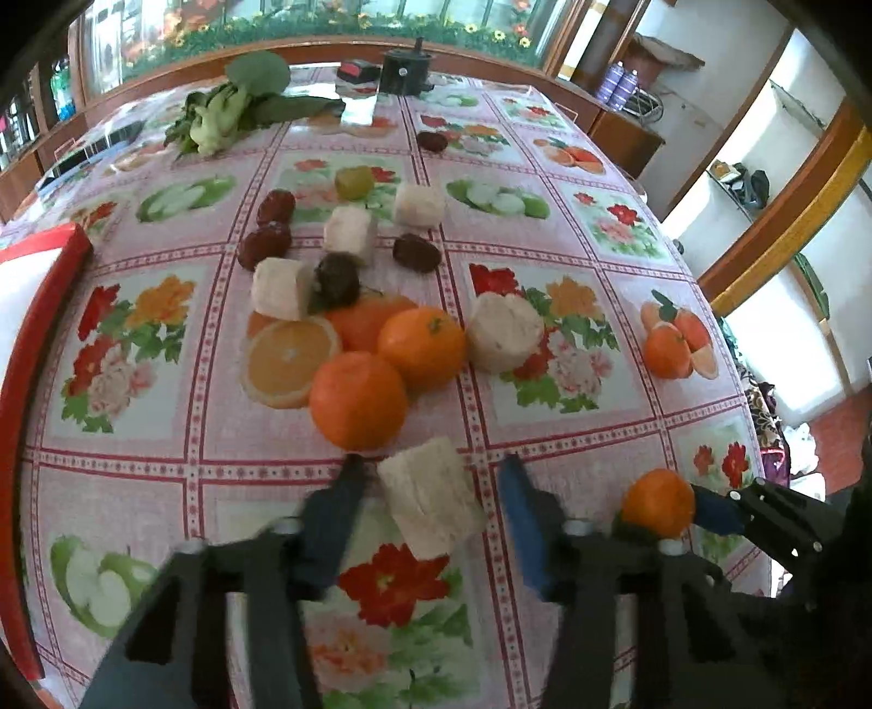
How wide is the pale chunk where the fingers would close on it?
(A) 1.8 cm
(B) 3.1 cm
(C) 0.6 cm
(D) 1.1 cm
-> B
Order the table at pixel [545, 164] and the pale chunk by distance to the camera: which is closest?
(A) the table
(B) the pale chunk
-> B
